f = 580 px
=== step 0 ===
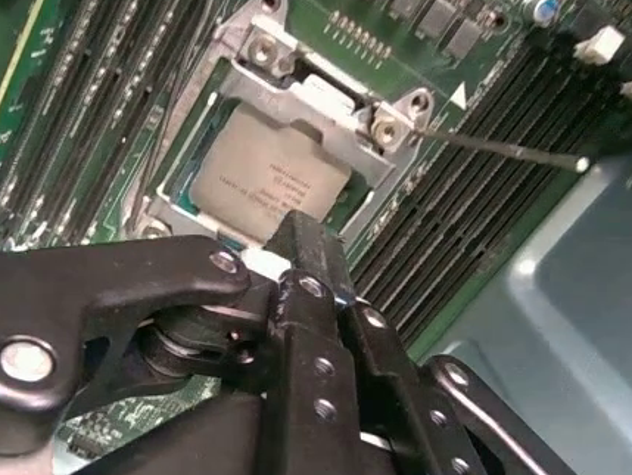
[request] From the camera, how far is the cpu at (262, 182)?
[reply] about 19.2 cm
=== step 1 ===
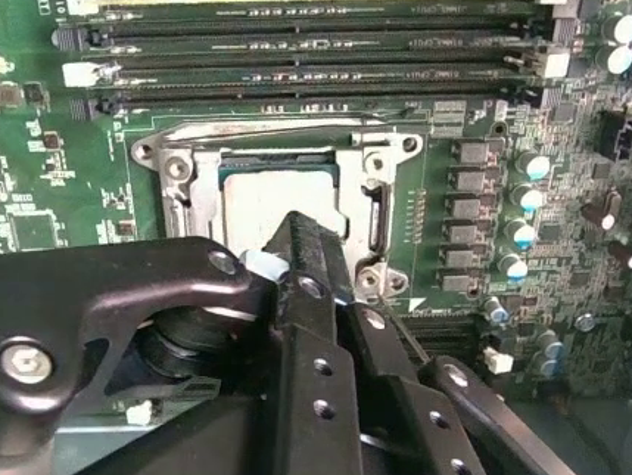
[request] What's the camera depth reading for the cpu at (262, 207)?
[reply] about 21.2 cm
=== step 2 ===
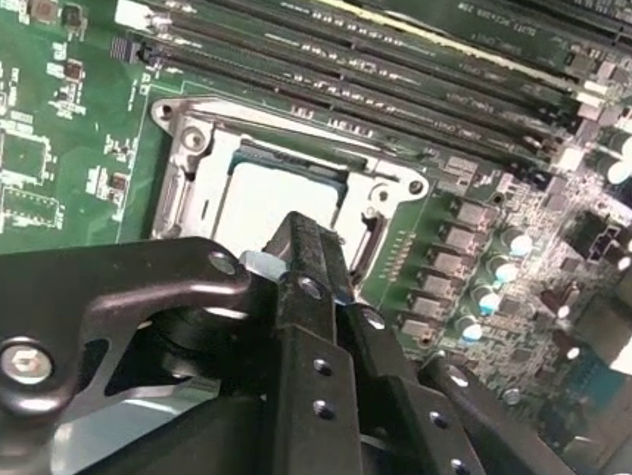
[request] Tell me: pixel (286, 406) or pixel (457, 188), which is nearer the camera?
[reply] pixel (286, 406)
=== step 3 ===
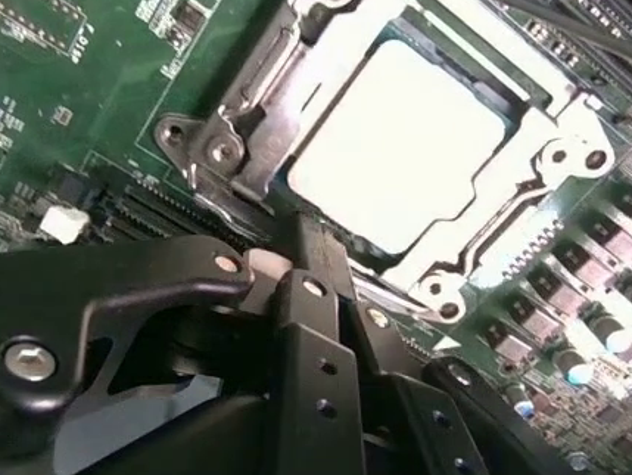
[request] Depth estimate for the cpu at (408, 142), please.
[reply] about 14.7 cm
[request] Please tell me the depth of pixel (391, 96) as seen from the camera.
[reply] about 14.2 cm
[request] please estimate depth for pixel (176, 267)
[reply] about 10.1 cm
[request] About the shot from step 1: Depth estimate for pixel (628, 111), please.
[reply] about 22.0 cm
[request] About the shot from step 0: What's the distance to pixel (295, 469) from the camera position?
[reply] about 6.7 cm
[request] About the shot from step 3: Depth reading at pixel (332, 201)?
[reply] about 15.2 cm
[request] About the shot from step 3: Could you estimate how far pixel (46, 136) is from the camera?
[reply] about 14.6 cm
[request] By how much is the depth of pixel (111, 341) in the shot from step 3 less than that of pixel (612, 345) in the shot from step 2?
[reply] 14.4 cm
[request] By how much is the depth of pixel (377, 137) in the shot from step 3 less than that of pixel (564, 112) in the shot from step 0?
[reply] 5.4 cm
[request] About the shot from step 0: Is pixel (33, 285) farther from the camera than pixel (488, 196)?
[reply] nope
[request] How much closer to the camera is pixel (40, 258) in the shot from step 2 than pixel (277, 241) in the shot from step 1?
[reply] 7.3 cm
